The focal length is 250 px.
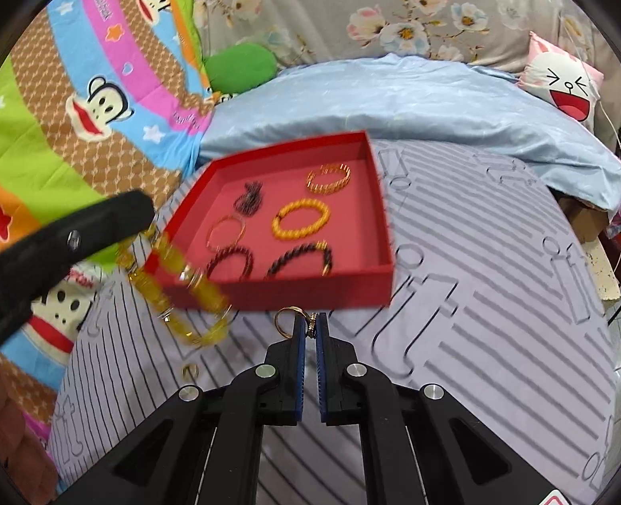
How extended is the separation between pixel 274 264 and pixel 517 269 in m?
0.238

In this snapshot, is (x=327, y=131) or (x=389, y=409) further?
(x=327, y=131)

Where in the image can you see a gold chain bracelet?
[329,179]

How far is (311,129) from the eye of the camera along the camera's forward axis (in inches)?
17.26

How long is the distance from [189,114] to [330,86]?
41.8 centimetres

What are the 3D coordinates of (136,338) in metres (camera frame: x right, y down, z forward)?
(-0.202, 0.097, 0.221)

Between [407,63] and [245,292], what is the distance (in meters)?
1.087

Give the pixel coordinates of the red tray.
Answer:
[380, 218]

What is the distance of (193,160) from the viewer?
1.663 feet

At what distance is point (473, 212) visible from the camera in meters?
0.230

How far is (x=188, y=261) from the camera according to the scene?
278 mm

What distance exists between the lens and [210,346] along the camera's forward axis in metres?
0.199

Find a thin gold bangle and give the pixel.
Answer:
(227, 232)

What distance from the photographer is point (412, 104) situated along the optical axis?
15.90 inches

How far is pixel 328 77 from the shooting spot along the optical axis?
713 mm

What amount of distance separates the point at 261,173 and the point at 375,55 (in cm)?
99.2

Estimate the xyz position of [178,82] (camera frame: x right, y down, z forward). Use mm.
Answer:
(-418, -545, 566)

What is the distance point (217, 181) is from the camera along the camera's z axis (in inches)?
14.55

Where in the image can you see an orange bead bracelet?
(301, 218)

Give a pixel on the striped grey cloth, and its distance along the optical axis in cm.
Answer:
(489,273), 17.9 cm

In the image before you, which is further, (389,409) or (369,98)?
(369,98)

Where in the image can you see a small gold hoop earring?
(288, 321)

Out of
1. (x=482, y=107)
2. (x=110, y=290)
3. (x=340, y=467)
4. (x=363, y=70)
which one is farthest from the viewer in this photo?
(x=363, y=70)
